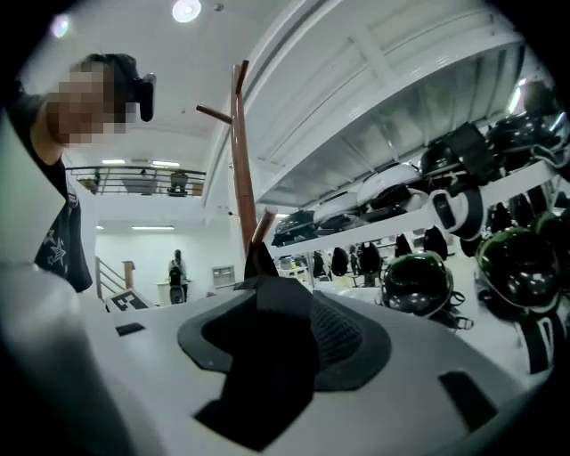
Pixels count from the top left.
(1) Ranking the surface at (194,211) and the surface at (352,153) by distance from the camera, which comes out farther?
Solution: The surface at (194,211)
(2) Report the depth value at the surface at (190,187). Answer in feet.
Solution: 11.1 feet
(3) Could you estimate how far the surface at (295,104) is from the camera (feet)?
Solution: 4.0 feet
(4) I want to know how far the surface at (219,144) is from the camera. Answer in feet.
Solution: 5.4 feet
